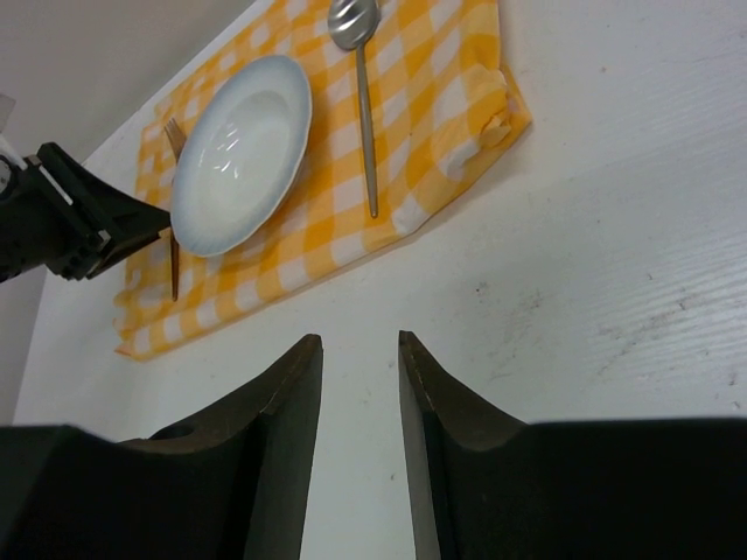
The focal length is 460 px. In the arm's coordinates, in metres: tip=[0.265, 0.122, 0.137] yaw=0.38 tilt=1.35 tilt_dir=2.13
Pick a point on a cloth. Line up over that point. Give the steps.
Cloth: pixel (449, 111)
Spot straight below the gripper: (507, 393)
Offset right in the picture ≈ 0.004 m
Offset up in the picture ≈ 0.149 m
Picture right, in the arm's axes = (cos(yaw), sin(yaw)) = (cos(0.38), sin(0.38)) = (0.929, 0.371)
Picture up, in the arm's axes = (-sin(yaw), cos(yaw)) = (-0.371, 0.929)
Move = offset right · picture right + offset up · picture up = 0.004 · (0.929, 0.371) + 0.149 · (-0.371, 0.929) = (-0.052, 0.140) m
New position = tip + move = (0.265, 0.122) + (-0.052, 0.140) = (0.213, 0.262) m
Length of the move = √((-0.052)² + 0.140²) = 0.149 m
Lined up before moving (within 0.02 m)? 0.149 ≥ 0.02, so no
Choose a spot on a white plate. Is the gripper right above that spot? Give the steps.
White plate: pixel (245, 148)
Spot straight below the gripper: (507, 393)
Offset right in the picture ≈ -0.205 m
Offset up in the picture ≈ 0.238 m
Picture right, in the arm's axes = (cos(yaw), sin(yaw)) = (cos(0.38), sin(0.38)) = (0.929, 0.371)
Picture up, in the arm's axes = (-sin(yaw), cos(yaw)) = (-0.371, 0.929)
Move = offset right · picture right + offset up · picture up = -0.205 · (0.929, 0.371) + 0.238 · (-0.371, 0.929) = (-0.279, 0.145) m
New position = tip + move = (0.265, 0.122) + (-0.279, 0.145) = (-0.014, 0.267) m
Length of the move = √((-0.279)² + 0.145²) = 0.314 m
Lined up (within 0.02 m)? 0.314 ≥ 0.02, so no
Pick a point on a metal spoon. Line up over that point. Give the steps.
Metal spoon: pixel (354, 18)
Spot straight below the gripper: (507, 393)
Offset right in the picture ≈ -0.074 m
Offset up in the picture ≈ 0.299 m
Picture right, in the arm's axes = (cos(yaw), sin(yaw)) = (cos(0.38), sin(0.38)) = (0.929, 0.371)
Picture up, in the arm's axes = (-sin(yaw), cos(yaw)) = (-0.371, 0.929)
Move = offset right · picture right + offset up · picture up = -0.074 · (0.929, 0.371) + 0.299 · (-0.371, 0.929) = (-0.180, 0.250) m
New position = tip + move = (0.265, 0.122) + (-0.180, 0.250) = (0.085, 0.372) m
Length of the move = √((-0.180)² + 0.250²) = 0.308 m
Lined up before moving (within 0.02 m)? 0.308 ≥ 0.02, so no
